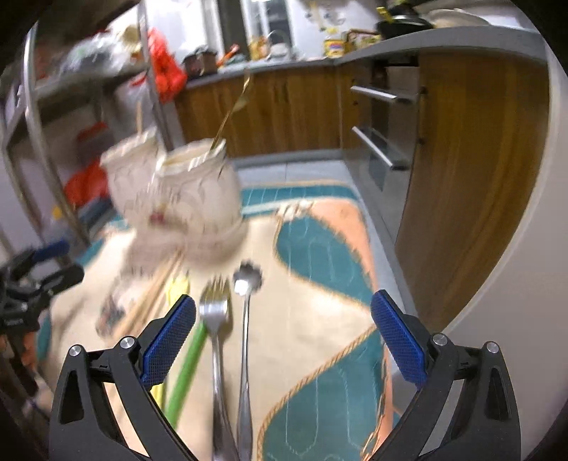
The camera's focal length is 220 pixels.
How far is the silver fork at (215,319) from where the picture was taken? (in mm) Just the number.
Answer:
154
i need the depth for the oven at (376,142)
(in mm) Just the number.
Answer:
762
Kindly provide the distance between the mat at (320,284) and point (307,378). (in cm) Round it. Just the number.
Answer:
8
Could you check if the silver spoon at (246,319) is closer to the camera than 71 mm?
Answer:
No.
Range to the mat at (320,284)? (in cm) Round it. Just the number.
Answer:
18
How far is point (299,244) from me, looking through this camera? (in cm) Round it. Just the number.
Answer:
22
